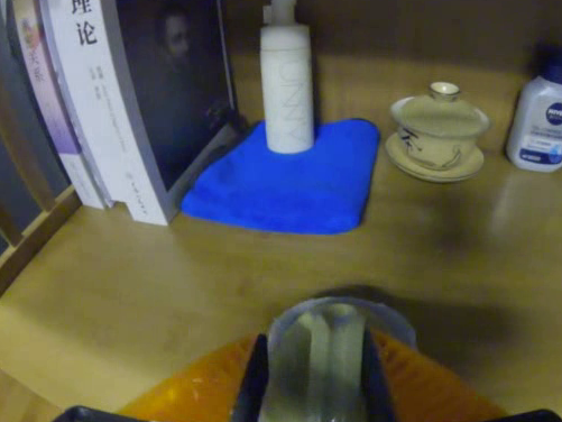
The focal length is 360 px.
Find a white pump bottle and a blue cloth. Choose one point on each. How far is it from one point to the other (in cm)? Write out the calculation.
White pump bottle: pixel (284, 34), depth ~ 26.0 cm
Blue cloth: pixel (264, 191), depth ~ 25.8 cm
Difference in the image plane ~ 14.4 cm
Depth difference = 26.0 - 25.8 = 0.2 cm
Distance = sqrt(difference in the image plane**2 + depth difference**2) = sqrt(14.4**2 + 0.2**2) = 14.4 cm
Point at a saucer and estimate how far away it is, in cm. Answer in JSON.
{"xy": [473, 157], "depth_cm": 29.4}
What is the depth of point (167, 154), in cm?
24.7
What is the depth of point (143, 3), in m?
0.177
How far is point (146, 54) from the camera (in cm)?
19.9
